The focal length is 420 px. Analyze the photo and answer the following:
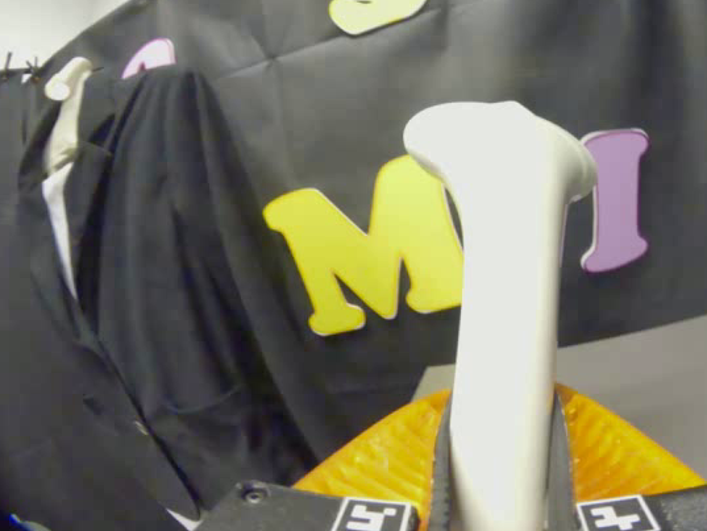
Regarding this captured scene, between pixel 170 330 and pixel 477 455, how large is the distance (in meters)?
0.358

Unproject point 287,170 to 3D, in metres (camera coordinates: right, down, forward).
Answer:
(-0.133, -0.197, 0.783)

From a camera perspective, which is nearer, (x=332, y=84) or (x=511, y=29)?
(x=511, y=29)

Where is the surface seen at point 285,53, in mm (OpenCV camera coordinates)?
(-171, -457, 735)

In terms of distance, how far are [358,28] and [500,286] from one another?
0.741 meters

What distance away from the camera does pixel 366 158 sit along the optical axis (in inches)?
28.44

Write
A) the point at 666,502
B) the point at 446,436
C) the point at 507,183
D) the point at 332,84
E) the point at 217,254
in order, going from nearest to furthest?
the point at 666,502, the point at 446,436, the point at 507,183, the point at 217,254, the point at 332,84

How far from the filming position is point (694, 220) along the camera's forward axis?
55.4cm

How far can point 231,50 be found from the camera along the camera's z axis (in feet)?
2.578

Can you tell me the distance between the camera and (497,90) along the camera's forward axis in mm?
610

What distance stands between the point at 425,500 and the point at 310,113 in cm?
76.2

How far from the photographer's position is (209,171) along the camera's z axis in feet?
1.283

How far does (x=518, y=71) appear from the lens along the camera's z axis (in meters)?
0.589

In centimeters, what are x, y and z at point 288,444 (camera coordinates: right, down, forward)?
(-8.7, 21.9, 42.0)

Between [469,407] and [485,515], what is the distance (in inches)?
1.50

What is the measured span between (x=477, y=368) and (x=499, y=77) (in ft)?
2.130

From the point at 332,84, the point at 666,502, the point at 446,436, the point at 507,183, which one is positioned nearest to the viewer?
the point at 666,502

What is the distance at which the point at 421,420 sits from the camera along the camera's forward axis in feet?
0.397

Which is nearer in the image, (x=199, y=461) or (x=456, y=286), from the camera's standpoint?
(x=199, y=461)

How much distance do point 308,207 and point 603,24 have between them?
648mm

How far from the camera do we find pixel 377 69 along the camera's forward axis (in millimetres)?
676

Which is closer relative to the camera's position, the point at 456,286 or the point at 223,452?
the point at 223,452

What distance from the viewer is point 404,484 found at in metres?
0.090
